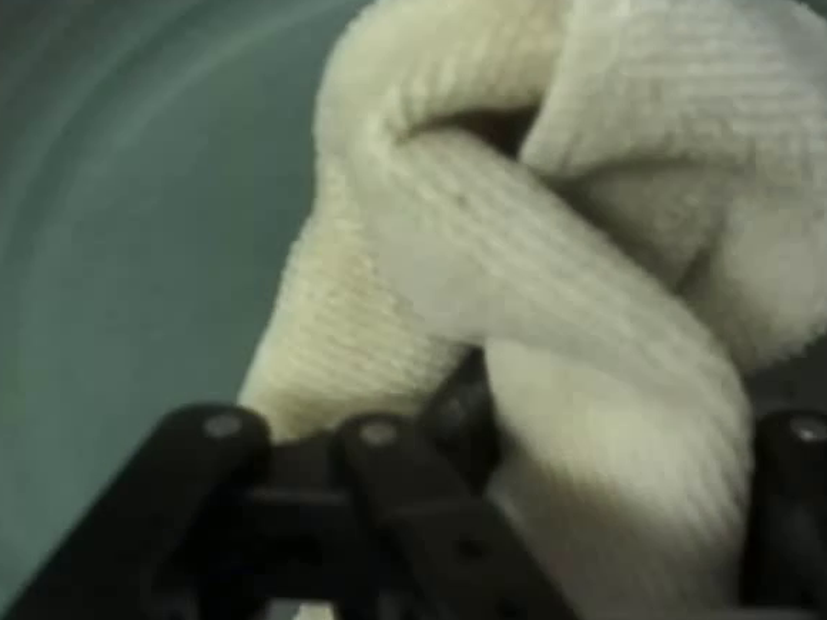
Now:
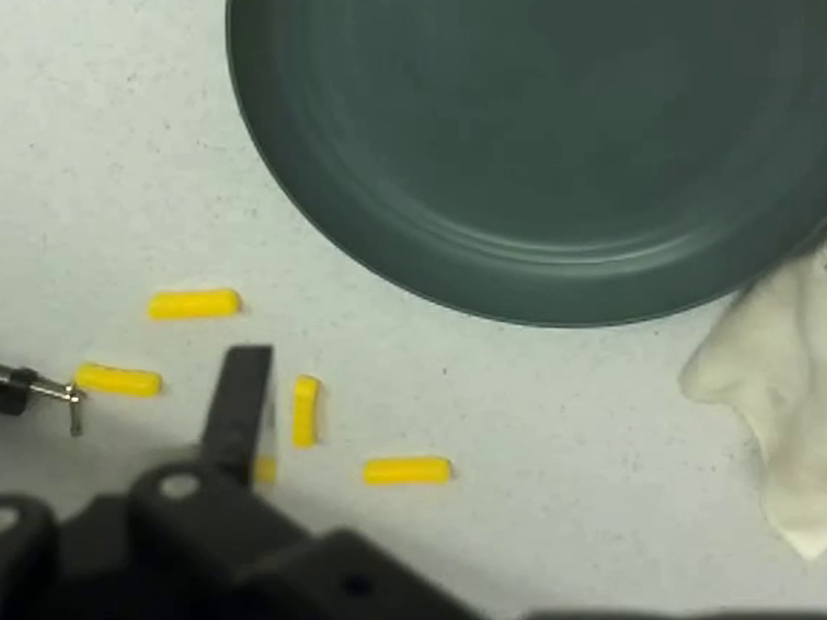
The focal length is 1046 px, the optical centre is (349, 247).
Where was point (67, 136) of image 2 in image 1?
out of view
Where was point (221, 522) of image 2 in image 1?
on the gripper
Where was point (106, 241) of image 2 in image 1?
out of view
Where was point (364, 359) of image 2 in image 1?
out of view
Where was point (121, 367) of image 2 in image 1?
out of view
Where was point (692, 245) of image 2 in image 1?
out of view
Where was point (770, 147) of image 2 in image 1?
out of view
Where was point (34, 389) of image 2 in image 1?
out of view
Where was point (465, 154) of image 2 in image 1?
out of view
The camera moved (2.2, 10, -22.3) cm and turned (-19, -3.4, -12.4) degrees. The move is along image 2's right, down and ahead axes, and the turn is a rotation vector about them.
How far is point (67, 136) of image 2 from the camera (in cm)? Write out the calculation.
In image 1: out of view, so can't triangulate
Depth by eye: about 53.1 cm
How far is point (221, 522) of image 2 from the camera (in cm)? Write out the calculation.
In image 1: it moves with the camera, so can't triangulate
Depth by eye: about 10.6 cm
